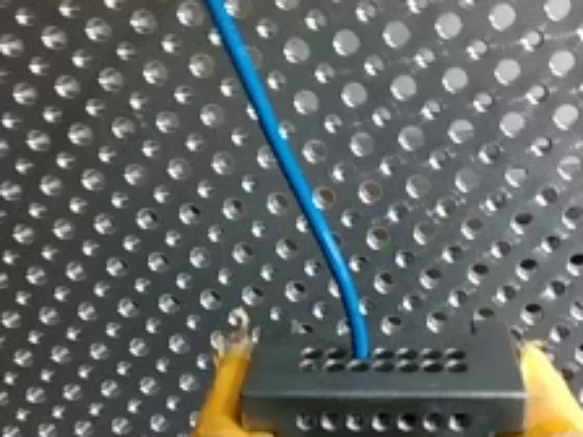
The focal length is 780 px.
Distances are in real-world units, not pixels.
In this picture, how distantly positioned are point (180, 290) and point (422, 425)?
255 millimetres

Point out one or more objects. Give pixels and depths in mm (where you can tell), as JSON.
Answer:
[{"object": "blue cable", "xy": [277, 144]}, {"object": "black connector", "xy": [383, 401], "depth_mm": 110}]

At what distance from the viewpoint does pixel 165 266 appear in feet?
1.171

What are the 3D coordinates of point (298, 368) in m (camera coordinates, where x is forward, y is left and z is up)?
(0.118, -0.001, -0.023)

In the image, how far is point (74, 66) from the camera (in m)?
0.339

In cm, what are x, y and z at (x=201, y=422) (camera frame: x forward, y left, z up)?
(11.7, 1.3, -3.0)

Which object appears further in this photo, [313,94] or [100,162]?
[100,162]

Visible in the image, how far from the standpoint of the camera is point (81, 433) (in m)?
0.394

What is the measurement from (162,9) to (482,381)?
25.0 centimetres

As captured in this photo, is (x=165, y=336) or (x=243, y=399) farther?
(x=165, y=336)

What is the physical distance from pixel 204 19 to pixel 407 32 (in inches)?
3.17

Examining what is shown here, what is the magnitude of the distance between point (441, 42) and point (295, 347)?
0.666 ft

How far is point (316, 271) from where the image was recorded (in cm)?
33.9

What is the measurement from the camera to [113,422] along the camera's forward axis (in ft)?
1.267

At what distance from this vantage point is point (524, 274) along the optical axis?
0.315 meters

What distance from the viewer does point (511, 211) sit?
0.308 meters

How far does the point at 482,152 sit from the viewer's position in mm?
306

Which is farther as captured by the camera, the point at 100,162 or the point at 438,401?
the point at 100,162
